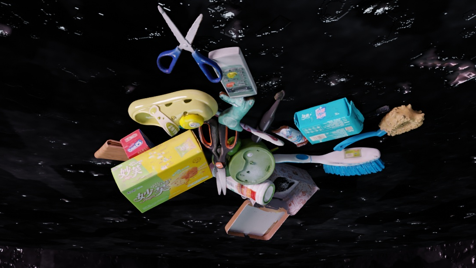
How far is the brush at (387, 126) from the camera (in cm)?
93.9
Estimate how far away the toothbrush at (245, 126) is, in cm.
88.1
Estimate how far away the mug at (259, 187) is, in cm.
124.7
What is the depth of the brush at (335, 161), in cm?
108.5
